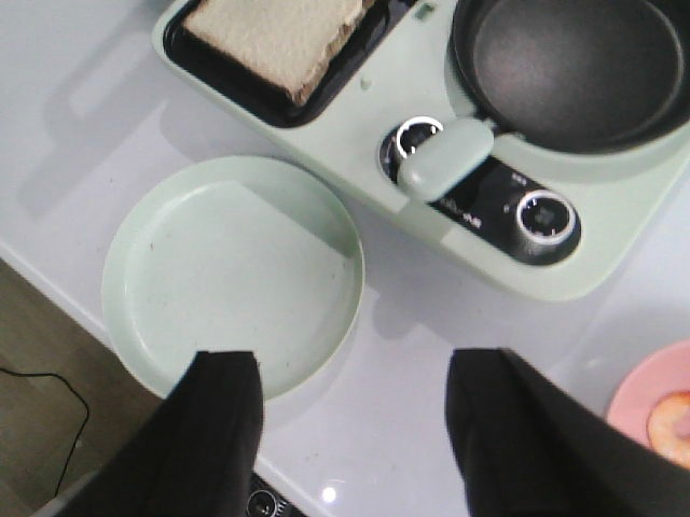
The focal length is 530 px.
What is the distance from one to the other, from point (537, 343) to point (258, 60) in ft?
0.874

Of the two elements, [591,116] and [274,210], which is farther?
[274,210]

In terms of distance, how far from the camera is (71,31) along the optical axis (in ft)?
1.538

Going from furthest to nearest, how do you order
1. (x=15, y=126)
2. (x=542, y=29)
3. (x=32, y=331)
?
1. (x=32, y=331)
2. (x=15, y=126)
3. (x=542, y=29)

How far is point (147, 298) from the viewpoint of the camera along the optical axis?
389mm

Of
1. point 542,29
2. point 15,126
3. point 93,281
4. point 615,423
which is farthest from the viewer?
point 15,126

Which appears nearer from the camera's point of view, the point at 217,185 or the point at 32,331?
the point at 217,185

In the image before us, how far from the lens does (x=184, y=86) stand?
1.453ft

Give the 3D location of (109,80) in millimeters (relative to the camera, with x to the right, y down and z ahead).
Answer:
(-196, -140, 451)

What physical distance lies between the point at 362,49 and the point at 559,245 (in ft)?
0.610

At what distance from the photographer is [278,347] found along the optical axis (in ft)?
1.210

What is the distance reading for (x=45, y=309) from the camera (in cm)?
127.4

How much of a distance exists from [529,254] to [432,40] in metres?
0.161

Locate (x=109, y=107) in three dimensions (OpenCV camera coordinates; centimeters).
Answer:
(-19.3, -11.5, 44.4)

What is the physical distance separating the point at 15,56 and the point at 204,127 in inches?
7.49

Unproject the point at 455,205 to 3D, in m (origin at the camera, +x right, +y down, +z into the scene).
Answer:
(0.070, -0.025, 0.329)

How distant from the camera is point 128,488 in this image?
0.075 metres

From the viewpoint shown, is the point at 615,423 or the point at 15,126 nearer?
the point at 615,423

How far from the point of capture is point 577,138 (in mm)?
330

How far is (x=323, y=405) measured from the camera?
36.1cm

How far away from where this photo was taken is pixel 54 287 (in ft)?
1.330

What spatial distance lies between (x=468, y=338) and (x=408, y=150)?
13.7 cm

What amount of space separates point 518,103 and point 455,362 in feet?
0.914
